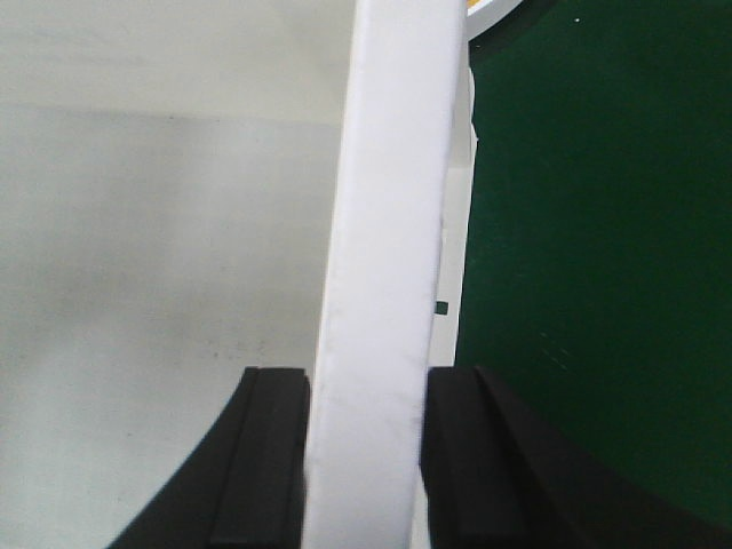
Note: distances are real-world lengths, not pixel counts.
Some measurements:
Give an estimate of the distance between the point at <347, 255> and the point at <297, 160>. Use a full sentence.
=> The straight-line distance between the point at <347, 255> and the point at <297, 160> is 24.1 centimetres.
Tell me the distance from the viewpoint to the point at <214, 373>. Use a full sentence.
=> From the look of it, the point at <214, 373> is 31.6 centimetres from the camera.
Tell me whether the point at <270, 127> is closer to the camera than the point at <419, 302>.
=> no
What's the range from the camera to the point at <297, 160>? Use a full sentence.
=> The camera is separated from the point at <297, 160> by 32.7 centimetres.
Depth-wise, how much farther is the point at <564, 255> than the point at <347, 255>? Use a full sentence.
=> Depth-wise, the point at <564, 255> exceeds the point at <347, 255> by 35.7 centimetres.
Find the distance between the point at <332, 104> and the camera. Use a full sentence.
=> The point at <332, 104> lies at roughly 30.2 centimetres from the camera.
